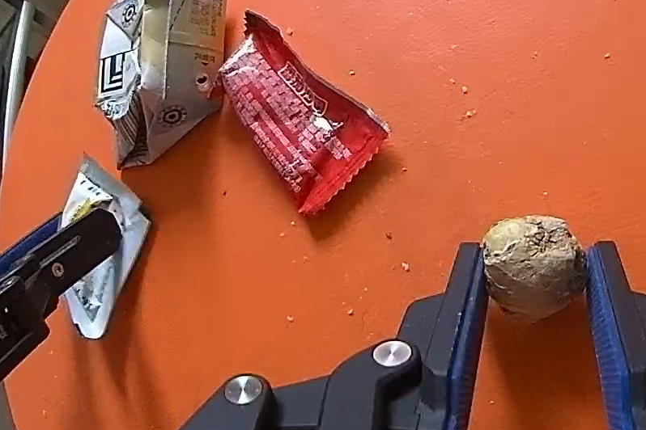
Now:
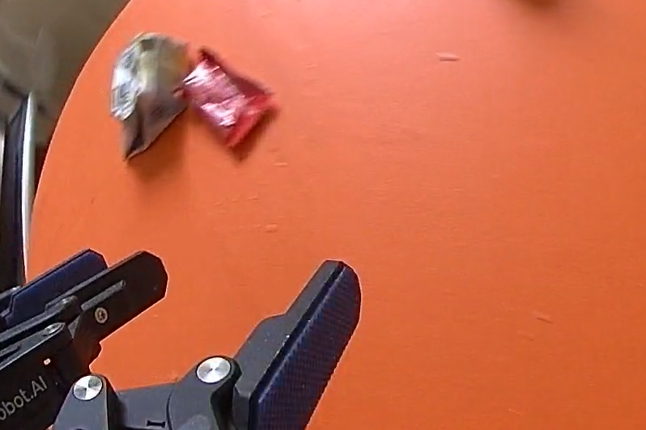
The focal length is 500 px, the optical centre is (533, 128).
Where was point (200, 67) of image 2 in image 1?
[245, 49]
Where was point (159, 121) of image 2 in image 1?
[172, 127]
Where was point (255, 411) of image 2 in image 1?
on the gripper
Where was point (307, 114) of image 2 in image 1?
[457, 185]
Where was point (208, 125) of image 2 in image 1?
[259, 154]
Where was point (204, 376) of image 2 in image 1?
on the gripper
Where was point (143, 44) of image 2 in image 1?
out of view
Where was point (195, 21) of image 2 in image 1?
out of view
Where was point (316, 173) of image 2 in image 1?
hidden
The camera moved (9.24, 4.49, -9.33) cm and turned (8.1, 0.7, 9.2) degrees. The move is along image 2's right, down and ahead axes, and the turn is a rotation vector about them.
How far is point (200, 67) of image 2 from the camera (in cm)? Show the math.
In image 1: (245, 49)
Lens distortion: too large to triangulate
Depth: about 24.4 cm
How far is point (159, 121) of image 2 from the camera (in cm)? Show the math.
In image 1: (172, 127)
Lens distortion: too large to triangulate
Depth: about 23.5 cm
